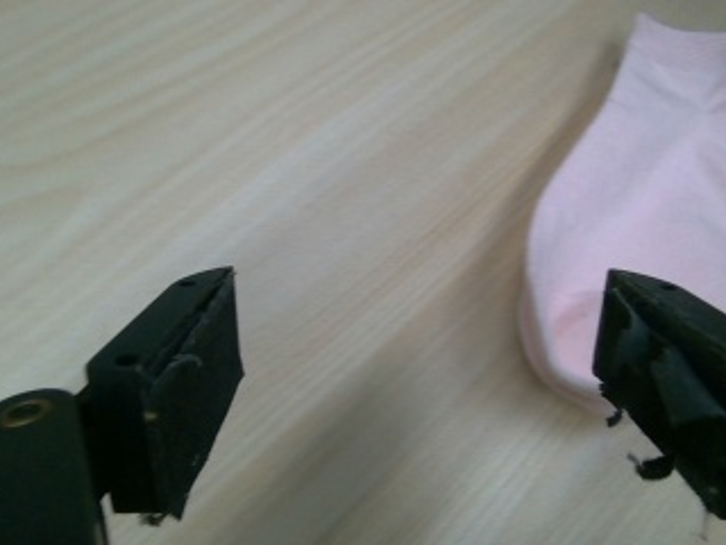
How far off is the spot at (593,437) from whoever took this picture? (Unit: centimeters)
Around 15.1 centimeters
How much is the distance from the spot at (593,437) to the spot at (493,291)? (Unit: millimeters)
Around 55 millimeters
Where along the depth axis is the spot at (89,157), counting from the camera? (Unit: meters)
Around 0.167 meters
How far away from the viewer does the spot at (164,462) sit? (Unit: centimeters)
Around 6.8 centimeters
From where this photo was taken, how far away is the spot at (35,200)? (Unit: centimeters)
Around 15.9 centimeters
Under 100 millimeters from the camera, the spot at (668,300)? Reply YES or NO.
YES
